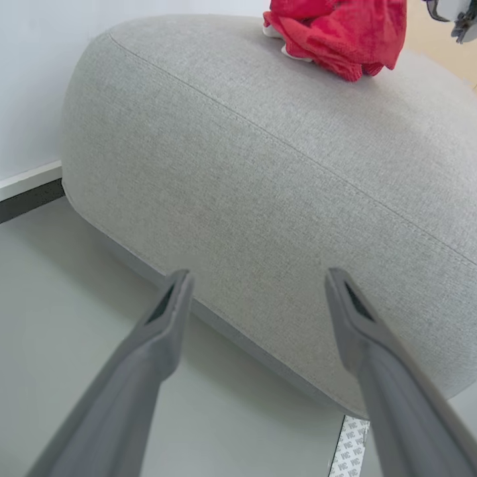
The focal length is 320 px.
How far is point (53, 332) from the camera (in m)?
0.413
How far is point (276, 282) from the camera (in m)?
0.322
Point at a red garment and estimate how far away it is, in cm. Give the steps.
Location: (341, 33)
Edge pixels: (284, 40), (404, 40)
Apparent span = 404 - 284 = 120 px
Real span ~ 12.5 cm
Distance = focal length * real span / apparent span = 320 * 12.5 / 120 = 33.3 cm
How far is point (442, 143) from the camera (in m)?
0.346
